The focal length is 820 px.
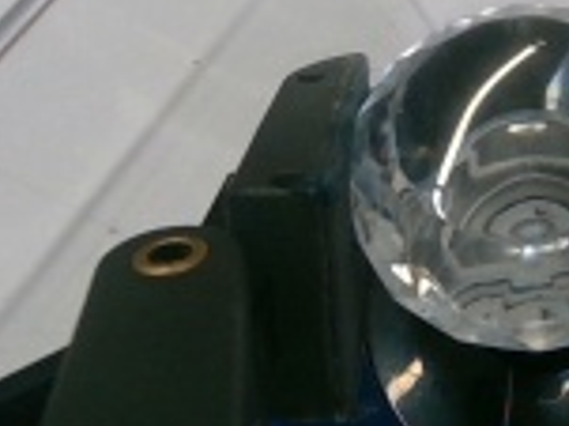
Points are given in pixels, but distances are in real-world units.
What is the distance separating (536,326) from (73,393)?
0.044 metres

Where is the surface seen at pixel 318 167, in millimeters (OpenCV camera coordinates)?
(4, -5, 83)

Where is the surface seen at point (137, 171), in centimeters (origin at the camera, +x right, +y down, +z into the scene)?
(-3.7, -1.1, 23.0)

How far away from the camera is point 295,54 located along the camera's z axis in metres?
0.231

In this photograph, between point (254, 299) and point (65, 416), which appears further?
point (254, 299)

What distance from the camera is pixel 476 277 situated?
0.084 metres

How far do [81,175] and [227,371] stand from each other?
0.169 m

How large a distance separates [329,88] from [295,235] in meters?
0.026

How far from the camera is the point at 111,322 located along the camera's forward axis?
73 millimetres

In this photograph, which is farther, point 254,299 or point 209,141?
point 209,141

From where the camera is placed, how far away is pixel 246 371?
0.067 meters

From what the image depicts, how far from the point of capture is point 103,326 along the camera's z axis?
0.073m

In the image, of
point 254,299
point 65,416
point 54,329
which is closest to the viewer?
point 65,416

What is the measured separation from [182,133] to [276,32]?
3.8 centimetres

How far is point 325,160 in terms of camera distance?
85 millimetres

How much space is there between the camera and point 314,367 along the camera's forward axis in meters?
0.087

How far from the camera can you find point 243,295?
0.075 meters
